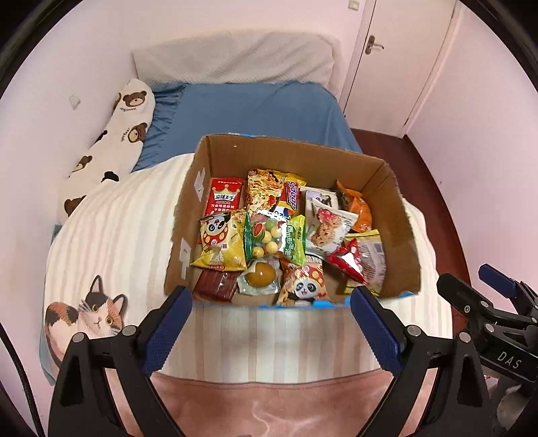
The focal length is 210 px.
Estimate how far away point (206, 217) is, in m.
0.30
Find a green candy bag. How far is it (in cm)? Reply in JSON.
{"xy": [274, 239], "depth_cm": 26.9}
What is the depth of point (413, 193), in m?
1.41
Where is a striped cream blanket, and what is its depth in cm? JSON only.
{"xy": [111, 235], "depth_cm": 28.4}
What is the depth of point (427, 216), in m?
1.32
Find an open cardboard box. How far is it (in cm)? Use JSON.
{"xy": [397, 215], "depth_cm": 28.5}
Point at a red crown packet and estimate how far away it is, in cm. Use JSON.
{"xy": [224, 201], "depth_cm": 32.8}
